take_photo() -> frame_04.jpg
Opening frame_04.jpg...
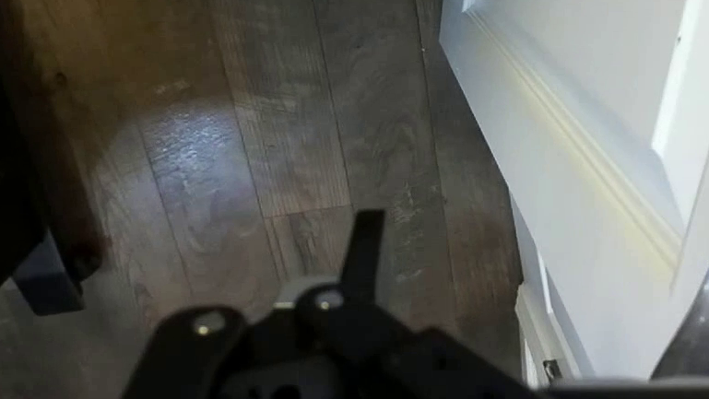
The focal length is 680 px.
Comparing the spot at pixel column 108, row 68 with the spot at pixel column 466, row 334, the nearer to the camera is the spot at pixel column 108, row 68.
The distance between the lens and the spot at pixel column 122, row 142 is 115.0cm.
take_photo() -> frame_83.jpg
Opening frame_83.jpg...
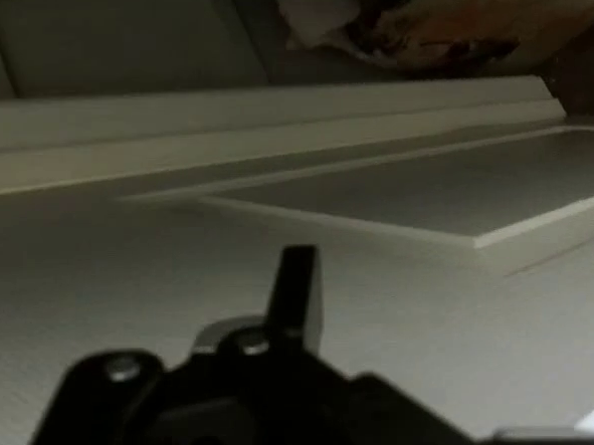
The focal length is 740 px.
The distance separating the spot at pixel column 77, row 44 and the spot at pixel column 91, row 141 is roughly 24.8cm.
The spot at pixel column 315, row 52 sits 100.6cm from the camera.
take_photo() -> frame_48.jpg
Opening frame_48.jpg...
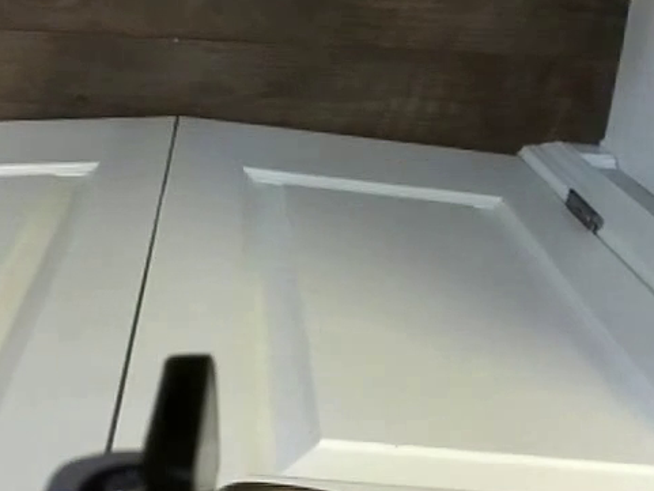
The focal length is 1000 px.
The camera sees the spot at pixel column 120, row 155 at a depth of 114.3cm.
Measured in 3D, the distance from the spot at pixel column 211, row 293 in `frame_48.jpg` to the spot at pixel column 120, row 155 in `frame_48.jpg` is 40.6cm.
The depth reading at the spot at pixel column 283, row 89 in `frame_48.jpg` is 133.4cm.
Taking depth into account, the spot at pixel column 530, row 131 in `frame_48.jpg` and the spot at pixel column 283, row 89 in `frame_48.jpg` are 34.5cm apart.
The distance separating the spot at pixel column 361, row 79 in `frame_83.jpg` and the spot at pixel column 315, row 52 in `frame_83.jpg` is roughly 7.7cm.
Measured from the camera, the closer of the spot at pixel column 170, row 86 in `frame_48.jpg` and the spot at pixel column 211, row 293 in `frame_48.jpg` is the spot at pixel column 211, row 293 in `frame_48.jpg`.
